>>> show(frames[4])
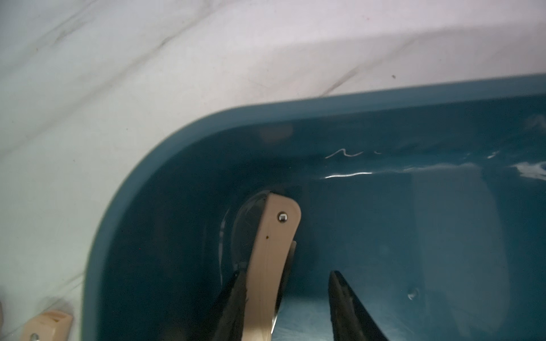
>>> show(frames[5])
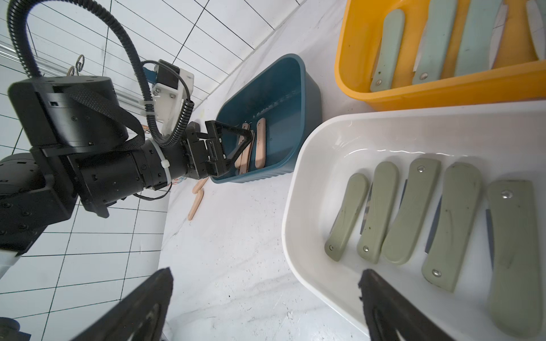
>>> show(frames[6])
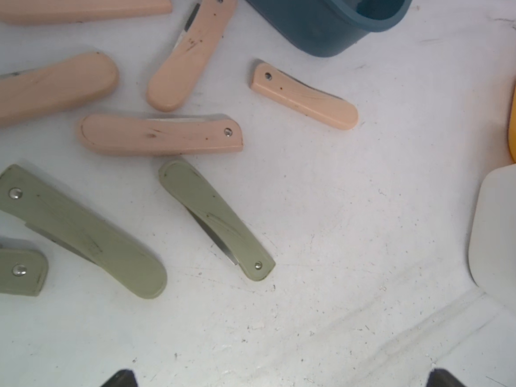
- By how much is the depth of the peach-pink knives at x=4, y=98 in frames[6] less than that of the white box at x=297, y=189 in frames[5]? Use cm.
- 7.4 cm.
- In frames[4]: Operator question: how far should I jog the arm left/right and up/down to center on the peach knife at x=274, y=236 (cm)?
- Left 0.4 cm / up 1.7 cm.
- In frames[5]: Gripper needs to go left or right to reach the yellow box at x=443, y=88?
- Right.
